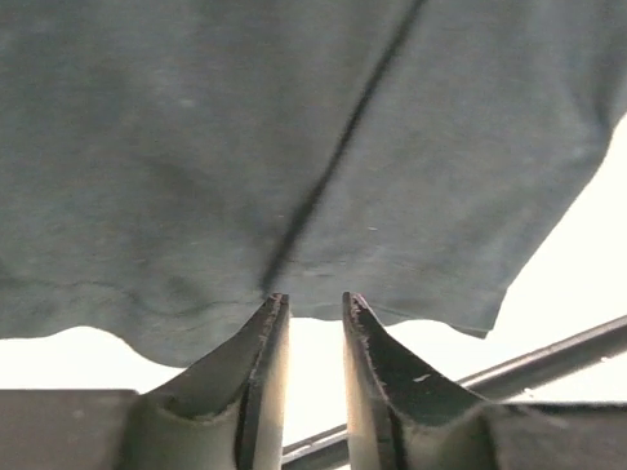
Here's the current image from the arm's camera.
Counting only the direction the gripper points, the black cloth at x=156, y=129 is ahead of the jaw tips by 0.030 m.
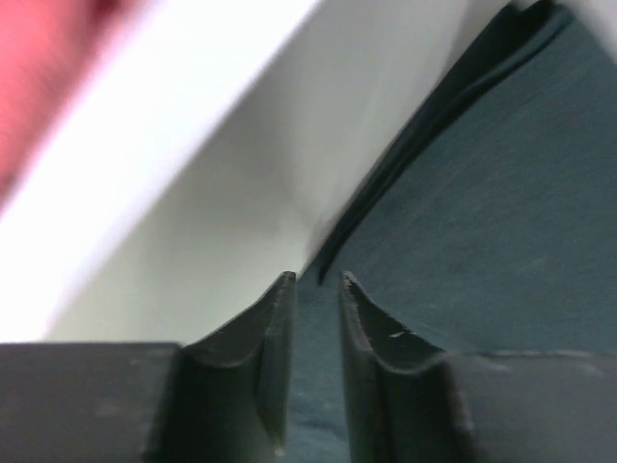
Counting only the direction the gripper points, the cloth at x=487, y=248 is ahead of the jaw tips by 0.027 m.
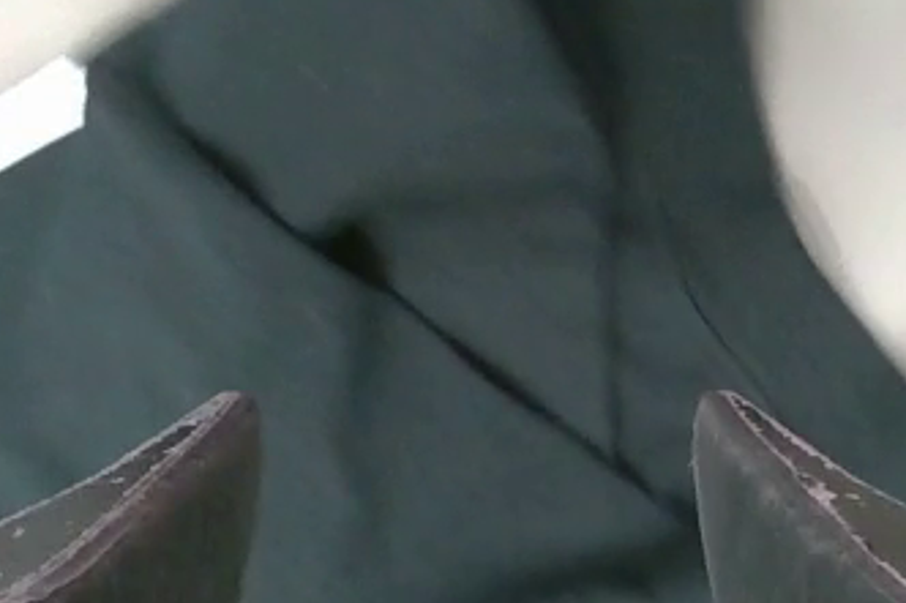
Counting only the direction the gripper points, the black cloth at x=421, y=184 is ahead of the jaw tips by 0.092 m.
